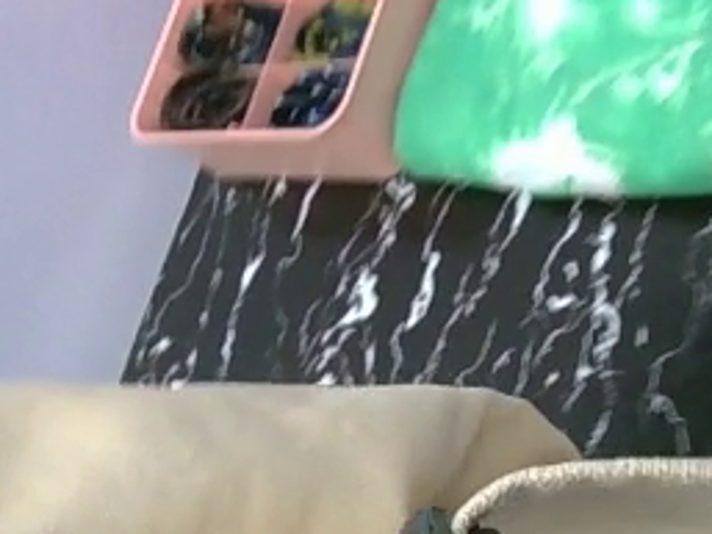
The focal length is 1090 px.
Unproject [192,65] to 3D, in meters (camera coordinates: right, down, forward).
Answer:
(-0.122, -0.152, 0.873)

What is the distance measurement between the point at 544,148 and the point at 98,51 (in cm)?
43.8

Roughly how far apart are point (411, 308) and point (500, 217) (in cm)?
8.3

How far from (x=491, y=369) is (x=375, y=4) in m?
0.269

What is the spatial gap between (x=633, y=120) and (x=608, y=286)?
0.094 meters

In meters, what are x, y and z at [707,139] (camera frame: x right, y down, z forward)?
(0.184, -0.067, 0.563)

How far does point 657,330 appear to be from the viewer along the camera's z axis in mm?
587

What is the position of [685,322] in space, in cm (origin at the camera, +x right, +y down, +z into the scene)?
(17.9, 3.0, 57.7)

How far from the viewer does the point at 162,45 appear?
87.8 centimetres

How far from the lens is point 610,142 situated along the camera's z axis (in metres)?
0.612

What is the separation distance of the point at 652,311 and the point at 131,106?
52.4 cm

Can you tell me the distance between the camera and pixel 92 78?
3.046 ft

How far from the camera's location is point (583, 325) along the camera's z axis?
62.1 cm

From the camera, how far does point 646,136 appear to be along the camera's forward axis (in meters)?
0.595

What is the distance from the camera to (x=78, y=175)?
925 millimetres

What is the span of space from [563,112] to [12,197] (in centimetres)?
46.0

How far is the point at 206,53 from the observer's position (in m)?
0.863

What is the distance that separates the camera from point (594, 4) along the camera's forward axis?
674 millimetres
